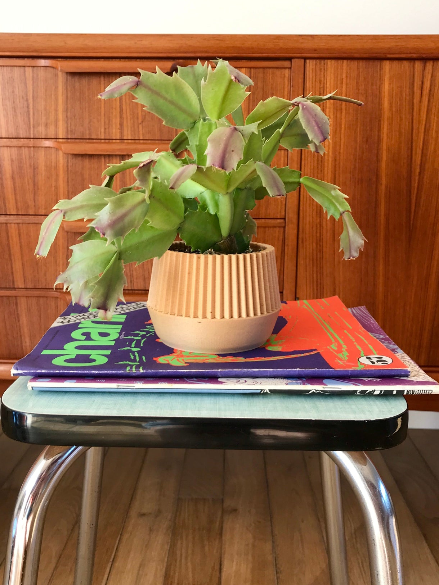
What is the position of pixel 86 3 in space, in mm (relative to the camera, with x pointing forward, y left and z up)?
(1349, 331, 725)

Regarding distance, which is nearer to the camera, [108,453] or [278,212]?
[278,212]

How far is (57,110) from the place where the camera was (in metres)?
1.03

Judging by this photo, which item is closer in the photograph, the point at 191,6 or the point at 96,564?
the point at 96,564

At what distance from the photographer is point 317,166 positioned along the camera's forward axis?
3.44ft

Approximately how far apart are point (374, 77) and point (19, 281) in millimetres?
794

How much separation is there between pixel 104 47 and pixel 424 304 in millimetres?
787

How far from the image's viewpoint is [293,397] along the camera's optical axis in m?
0.43

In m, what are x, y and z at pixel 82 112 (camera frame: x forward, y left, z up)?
(1.03, 0.26, 0.34)

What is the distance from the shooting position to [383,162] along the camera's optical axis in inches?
41.2

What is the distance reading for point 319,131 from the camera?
1.34ft

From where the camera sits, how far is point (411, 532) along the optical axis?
3.28 feet

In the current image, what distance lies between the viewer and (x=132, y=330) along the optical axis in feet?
1.82

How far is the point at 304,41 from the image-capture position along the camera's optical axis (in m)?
0.99

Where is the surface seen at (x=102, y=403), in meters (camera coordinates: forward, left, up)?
(0.41, 0.09, -0.08)

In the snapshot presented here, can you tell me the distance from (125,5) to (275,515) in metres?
1.23

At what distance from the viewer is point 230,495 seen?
1.11 meters

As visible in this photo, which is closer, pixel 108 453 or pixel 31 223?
pixel 31 223

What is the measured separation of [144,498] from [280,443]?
0.79 metres

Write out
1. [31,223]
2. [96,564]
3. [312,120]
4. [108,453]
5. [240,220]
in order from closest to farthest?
[312,120]
[240,220]
[96,564]
[31,223]
[108,453]

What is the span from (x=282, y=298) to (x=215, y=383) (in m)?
0.69

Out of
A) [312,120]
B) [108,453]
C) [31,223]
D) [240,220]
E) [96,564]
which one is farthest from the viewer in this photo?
[108,453]

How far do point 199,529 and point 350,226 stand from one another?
2.36 feet
